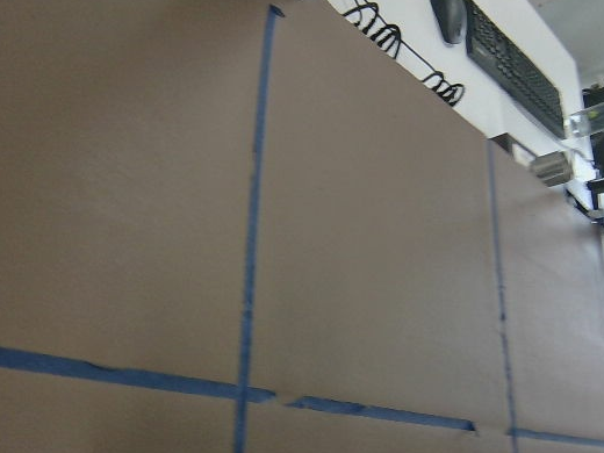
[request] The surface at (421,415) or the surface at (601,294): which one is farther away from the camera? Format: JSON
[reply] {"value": "surface at (601,294)"}
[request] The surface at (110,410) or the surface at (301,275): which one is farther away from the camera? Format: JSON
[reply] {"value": "surface at (301,275)"}
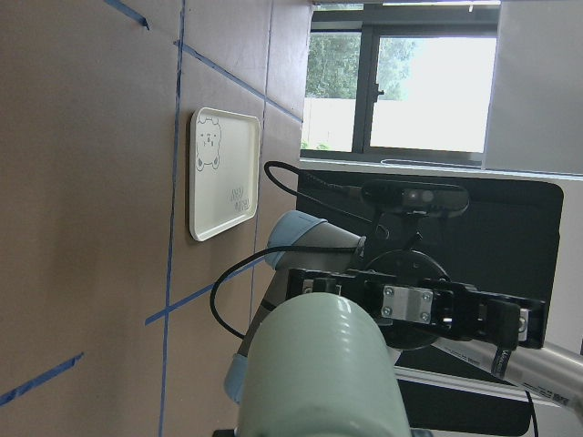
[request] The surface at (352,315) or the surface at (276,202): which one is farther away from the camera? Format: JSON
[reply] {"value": "surface at (276,202)"}
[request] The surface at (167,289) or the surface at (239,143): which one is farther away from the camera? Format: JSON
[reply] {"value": "surface at (239,143)"}
